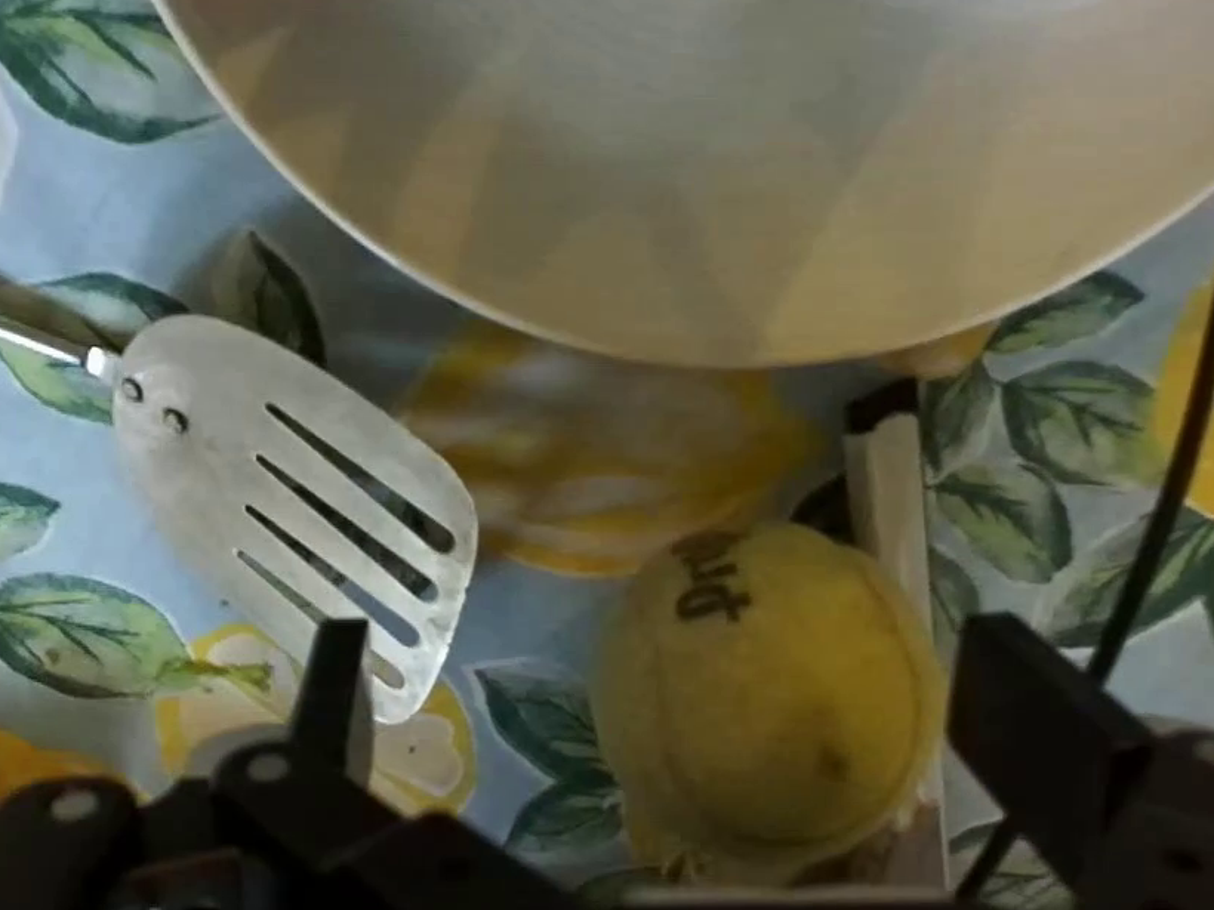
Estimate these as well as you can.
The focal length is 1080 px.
**Question:** Before I do anything, I need to know how wide the yellow tennis ball is. Answer in a sentence.
**Answer:** The span of the yellow tennis ball from edge to edge is 6.7 centimeters.

**Question:** Between the white ceramic plate seen at (730, 173) and the slotted spatula seen at (316, 514), how far is it? Answer in a sentence.
**Answer:** The segment joining the slotted spatula seen at (316, 514) and the white ceramic plate seen at (730, 173) has a length of 10.5 centimeters.

**Question:** what depth is the yellow tennis ball at
Answer in a sentence.
**Answer:** The range from the camera to the yellow tennis ball is 20.2 centimeters.

